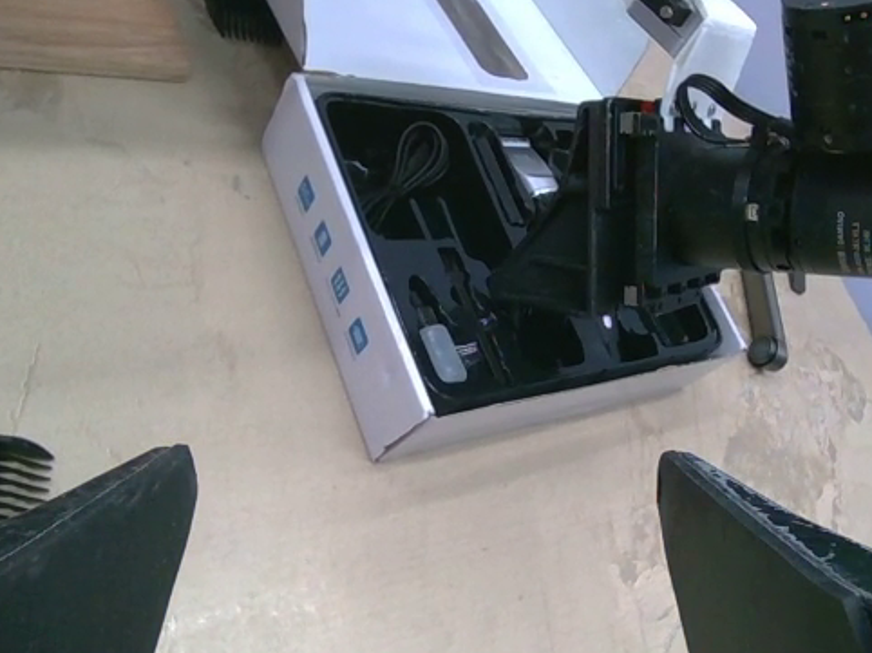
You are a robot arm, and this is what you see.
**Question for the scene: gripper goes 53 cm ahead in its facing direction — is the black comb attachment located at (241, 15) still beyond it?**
no

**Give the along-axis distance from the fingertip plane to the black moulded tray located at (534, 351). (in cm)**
20.2 cm

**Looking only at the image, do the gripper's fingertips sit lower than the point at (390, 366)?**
yes

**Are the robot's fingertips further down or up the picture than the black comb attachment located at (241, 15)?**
down

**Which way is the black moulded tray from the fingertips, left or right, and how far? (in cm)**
right: 4.7 cm

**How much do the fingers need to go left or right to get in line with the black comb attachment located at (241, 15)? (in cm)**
left: 13.6 cm

